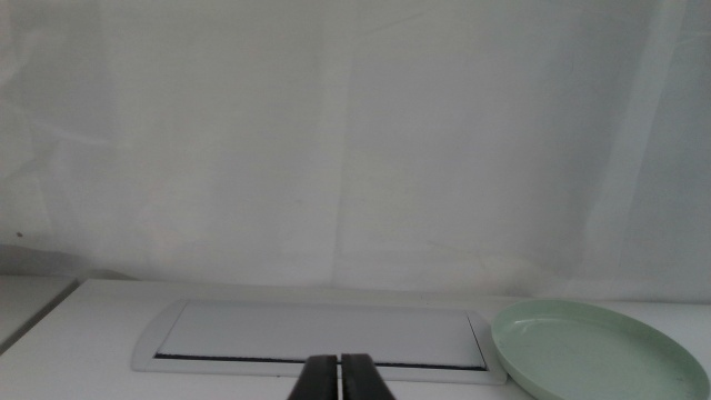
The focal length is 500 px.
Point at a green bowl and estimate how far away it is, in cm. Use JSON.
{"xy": [593, 349], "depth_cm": 46.8}
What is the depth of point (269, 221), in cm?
55.2
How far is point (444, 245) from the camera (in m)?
0.564
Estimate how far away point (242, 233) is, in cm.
55.9
